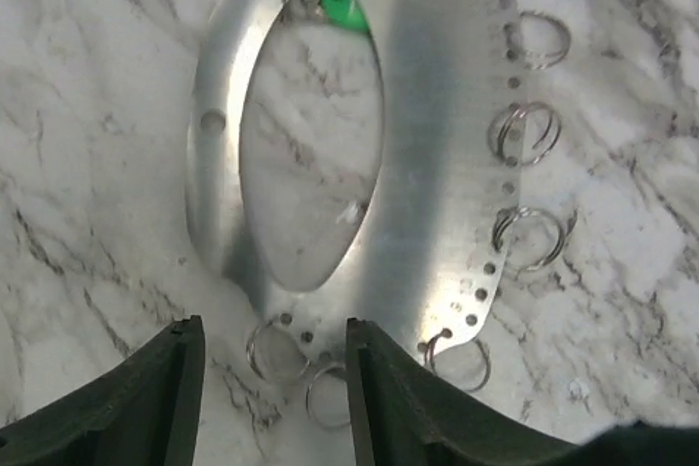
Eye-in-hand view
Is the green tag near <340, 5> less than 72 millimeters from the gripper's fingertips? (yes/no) no
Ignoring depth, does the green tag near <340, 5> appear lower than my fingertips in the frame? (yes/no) no
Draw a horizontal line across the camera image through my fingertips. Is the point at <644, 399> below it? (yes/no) yes
